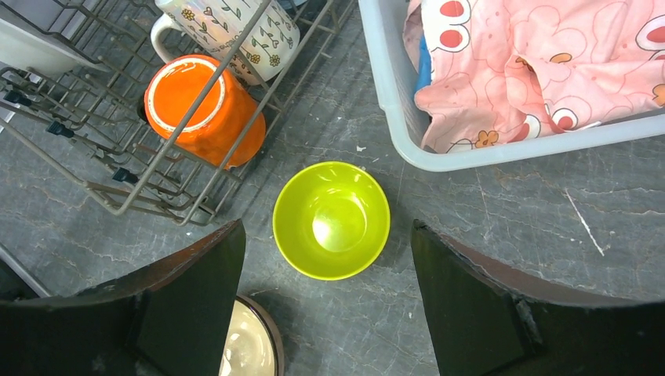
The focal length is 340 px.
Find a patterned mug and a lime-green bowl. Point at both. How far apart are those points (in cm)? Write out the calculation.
Patterned mug: at (213, 19), depth ~ 30.6 cm
Lime-green bowl: at (331, 215), depth ~ 36.4 cm
Difference across the image ~ 21.1 cm
Depth difference = 36.4 - 30.6 = 5.8 cm
Total distance = sqrt(difference across the image**2 + depth difference**2) = sqrt(21.1**2 + 5.8**2) = 21.9 cm
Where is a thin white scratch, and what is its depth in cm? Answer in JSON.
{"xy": [583, 221], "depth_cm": 32.2}
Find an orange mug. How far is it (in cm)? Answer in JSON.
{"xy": [213, 128], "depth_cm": 28.5}
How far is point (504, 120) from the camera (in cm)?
32.9
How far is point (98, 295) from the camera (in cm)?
7.0
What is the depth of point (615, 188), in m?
0.323
